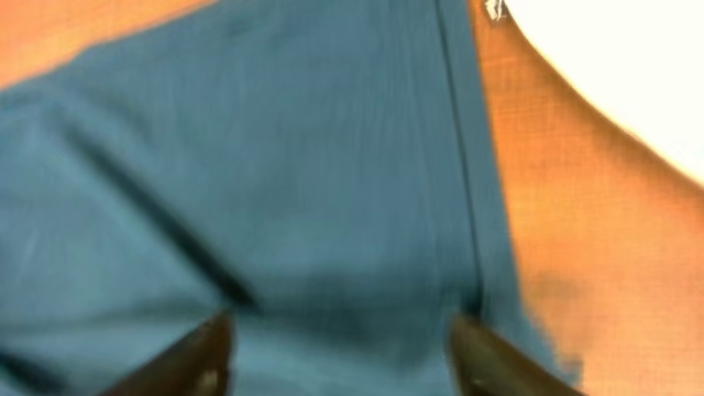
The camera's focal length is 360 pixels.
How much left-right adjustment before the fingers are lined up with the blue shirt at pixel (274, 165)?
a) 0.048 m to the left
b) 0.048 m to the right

a

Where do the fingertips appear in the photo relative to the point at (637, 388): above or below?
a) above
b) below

a

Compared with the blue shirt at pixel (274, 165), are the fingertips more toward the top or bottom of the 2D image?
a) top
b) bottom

b

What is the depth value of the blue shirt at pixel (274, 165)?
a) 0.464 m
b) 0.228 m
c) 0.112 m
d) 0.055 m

b

